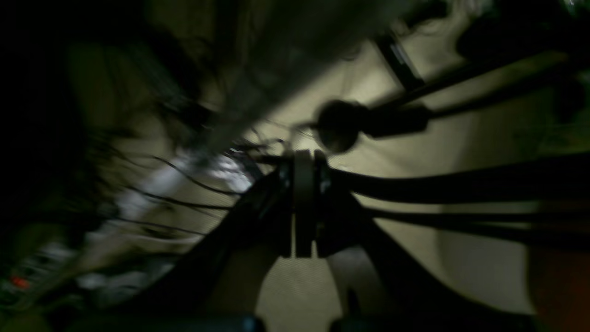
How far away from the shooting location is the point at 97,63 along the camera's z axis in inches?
15.17
